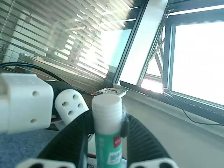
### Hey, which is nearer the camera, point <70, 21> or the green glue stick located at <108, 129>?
The green glue stick located at <108, 129>.

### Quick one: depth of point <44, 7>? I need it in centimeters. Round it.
~60 centimeters.

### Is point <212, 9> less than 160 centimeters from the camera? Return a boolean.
True

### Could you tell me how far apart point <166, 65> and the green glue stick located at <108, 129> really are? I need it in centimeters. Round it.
~93 centimeters.

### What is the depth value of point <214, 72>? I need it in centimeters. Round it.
~78 centimeters.

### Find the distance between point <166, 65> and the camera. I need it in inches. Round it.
~38 inches.

